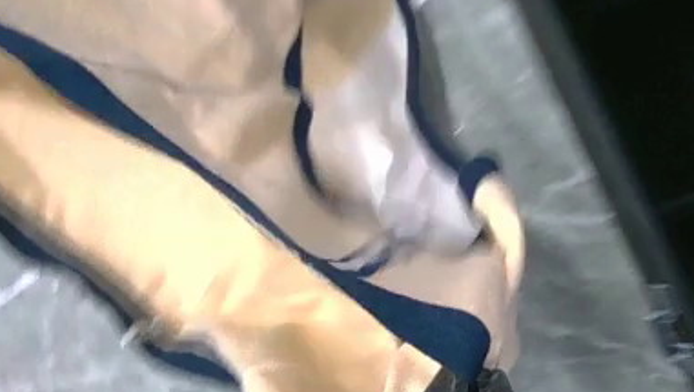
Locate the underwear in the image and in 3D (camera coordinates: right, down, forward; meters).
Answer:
(135, 196), at (-0.074, 0.001, 0.307)

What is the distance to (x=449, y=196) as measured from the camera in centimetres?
29.3

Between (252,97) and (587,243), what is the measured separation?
0.14 metres

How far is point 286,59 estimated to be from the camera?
30.1cm

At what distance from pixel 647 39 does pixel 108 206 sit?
21.0 cm

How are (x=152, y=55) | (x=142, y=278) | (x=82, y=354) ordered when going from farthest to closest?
1. (x=82, y=354)
2. (x=142, y=278)
3. (x=152, y=55)

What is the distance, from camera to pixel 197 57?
29.0cm

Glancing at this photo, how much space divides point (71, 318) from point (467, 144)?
7.07 inches

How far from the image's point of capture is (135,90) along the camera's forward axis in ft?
0.96

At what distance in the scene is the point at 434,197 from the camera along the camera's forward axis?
0.29 metres

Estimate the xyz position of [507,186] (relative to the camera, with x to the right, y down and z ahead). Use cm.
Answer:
(6.3, -0.4, 30.7)

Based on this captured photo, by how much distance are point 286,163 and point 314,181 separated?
1.2cm

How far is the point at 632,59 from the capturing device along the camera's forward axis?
29.6 cm

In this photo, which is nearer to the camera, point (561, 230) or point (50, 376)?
point (561, 230)

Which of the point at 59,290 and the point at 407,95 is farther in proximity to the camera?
the point at 59,290

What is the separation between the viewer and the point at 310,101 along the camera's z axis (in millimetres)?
308

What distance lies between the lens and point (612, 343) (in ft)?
0.98

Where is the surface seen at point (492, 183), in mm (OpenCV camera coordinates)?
(55, -5, 297)
